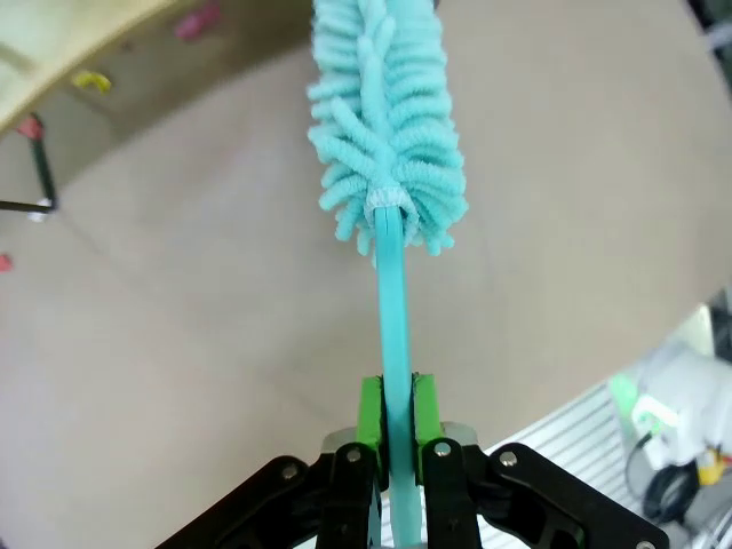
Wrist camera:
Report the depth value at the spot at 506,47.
341 mm
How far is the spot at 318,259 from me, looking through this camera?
343 mm
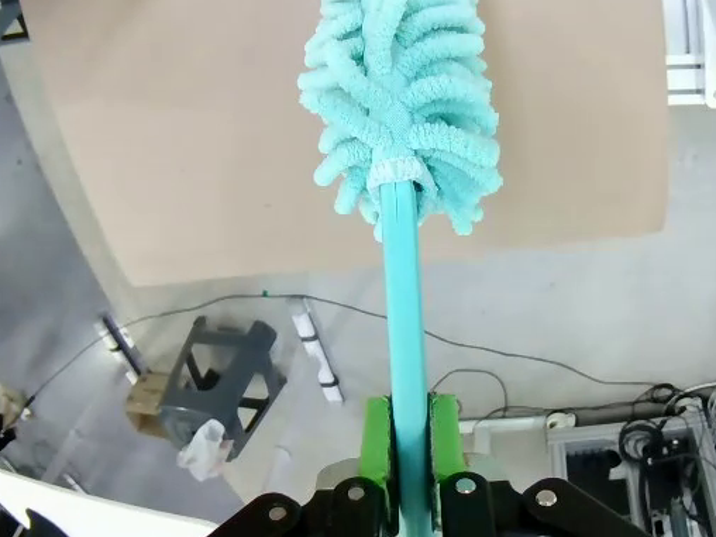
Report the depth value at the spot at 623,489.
1446 mm
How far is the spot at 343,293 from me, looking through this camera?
1671 mm
